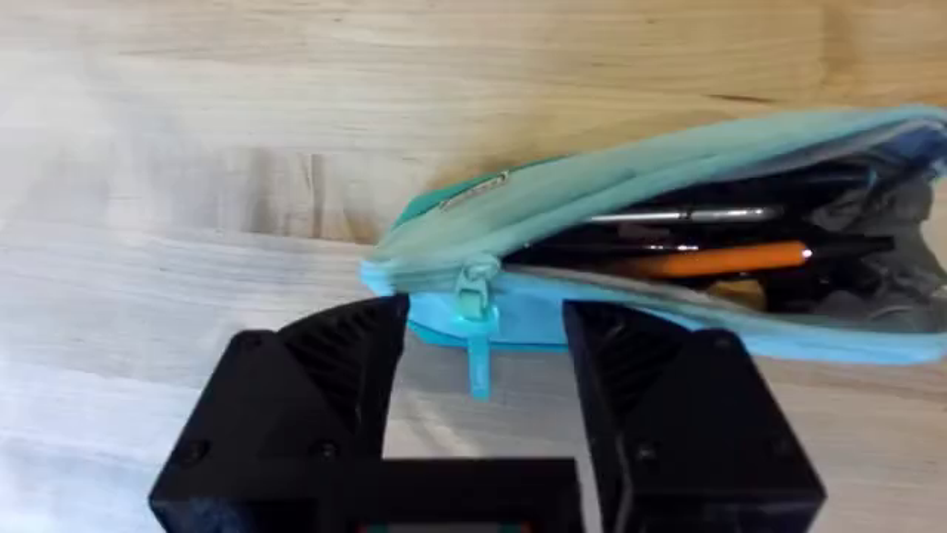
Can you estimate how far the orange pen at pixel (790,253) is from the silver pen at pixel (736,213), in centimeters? About 2.7 cm
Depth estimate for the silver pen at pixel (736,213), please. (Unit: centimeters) About 23.2 cm
